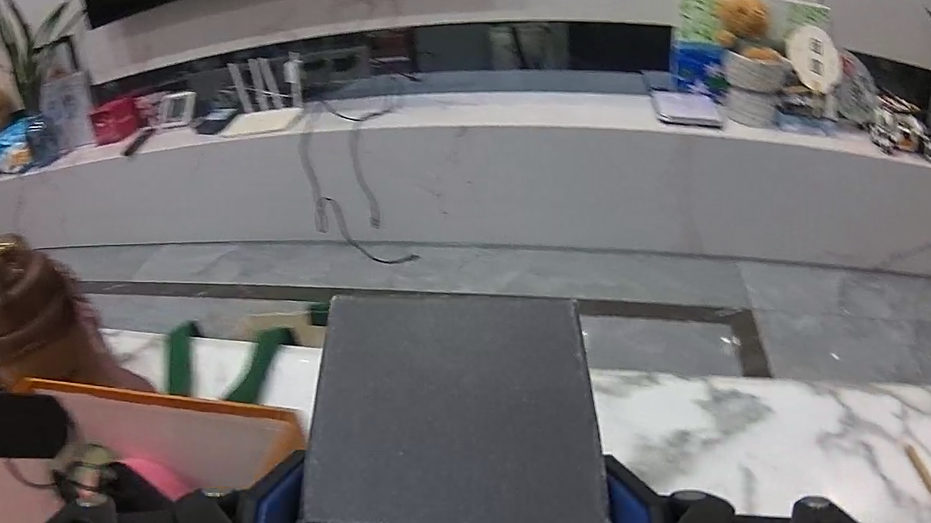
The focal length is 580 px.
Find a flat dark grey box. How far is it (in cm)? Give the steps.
Position in the image: (454, 410)
Edge pixels: (309, 435), (599, 435)
Span in pixels = 599 - 309 = 290 px
Real span ~ 6.4 cm
Distance = focal length * real span / span in pixels = 580 * 6.4 / 290 = 12.8 cm
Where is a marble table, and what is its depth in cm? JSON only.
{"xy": [774, 449], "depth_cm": 35.8}
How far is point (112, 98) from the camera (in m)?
1.616
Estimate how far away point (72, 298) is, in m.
0.414
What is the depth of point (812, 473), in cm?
33.7
